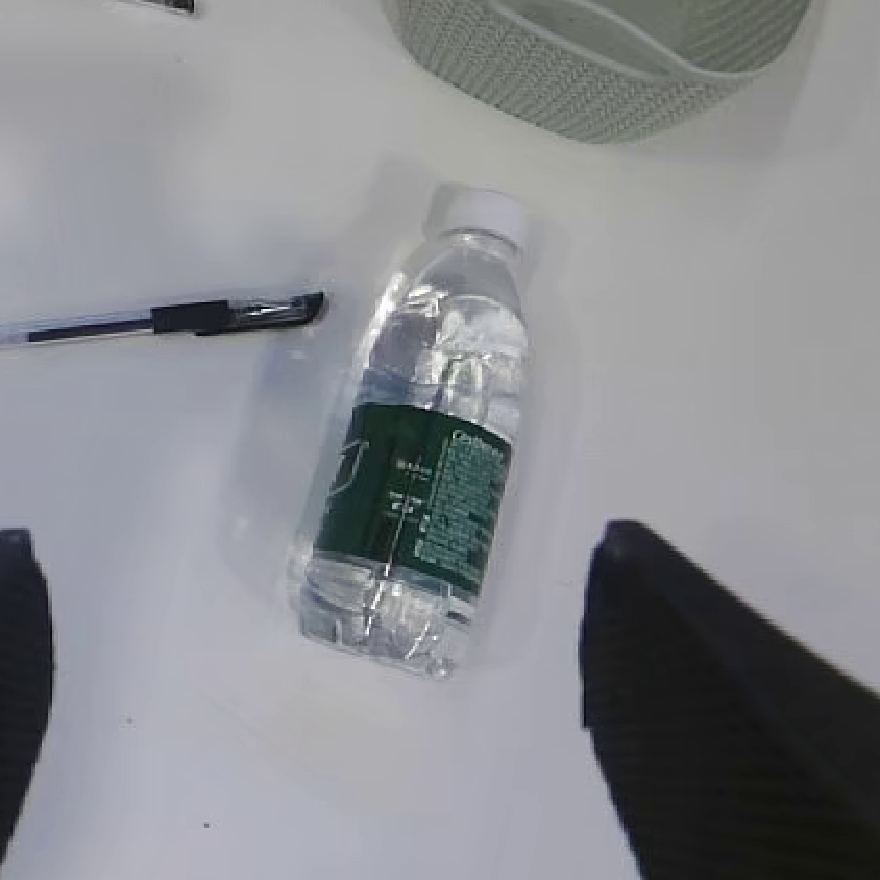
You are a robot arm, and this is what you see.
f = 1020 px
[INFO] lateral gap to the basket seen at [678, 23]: 17.6 centimetres to the right.
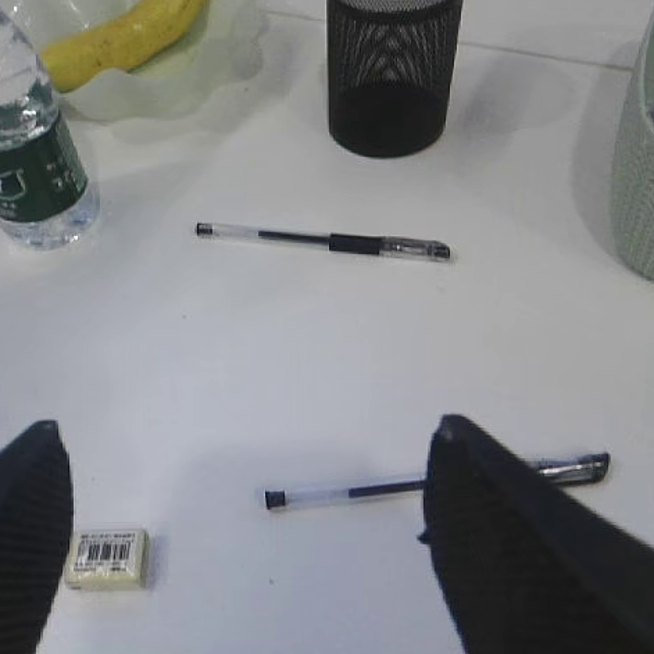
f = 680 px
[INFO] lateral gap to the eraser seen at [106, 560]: 5.5 centimetres to the left.
